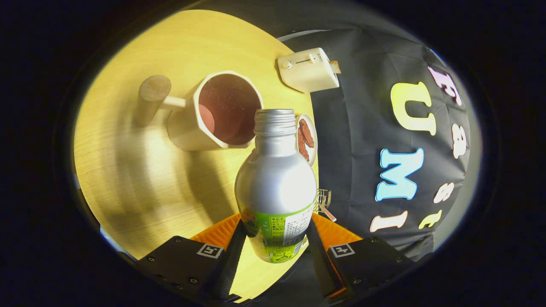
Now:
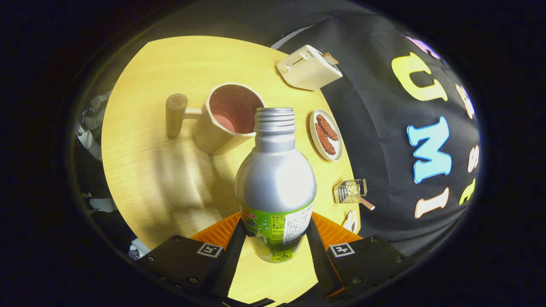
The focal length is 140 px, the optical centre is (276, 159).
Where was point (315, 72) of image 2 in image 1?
[315, 76]
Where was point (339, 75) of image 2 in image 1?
[337, 85]
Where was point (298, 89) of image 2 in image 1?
[290, 89]
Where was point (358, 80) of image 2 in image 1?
[351, 94]
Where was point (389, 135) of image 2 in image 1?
[362, 153]
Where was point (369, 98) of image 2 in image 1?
[355, 113]
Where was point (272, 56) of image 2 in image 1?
[276, 49]
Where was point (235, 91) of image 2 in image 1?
[233, 83]
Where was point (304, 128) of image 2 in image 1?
hidden
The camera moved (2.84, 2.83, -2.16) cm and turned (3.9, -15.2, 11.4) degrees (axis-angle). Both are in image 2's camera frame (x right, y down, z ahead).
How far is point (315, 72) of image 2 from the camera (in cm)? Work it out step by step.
Same point in image 1: (315, 76)
Lens distortion: too large to triangulate
Estimated depth ≈ 35.1 cm
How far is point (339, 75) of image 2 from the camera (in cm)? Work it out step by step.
Same point in image 1: (337, 85)
Lens distortion: too large to triangulate
Estimated depth ≈ 39.2 cm
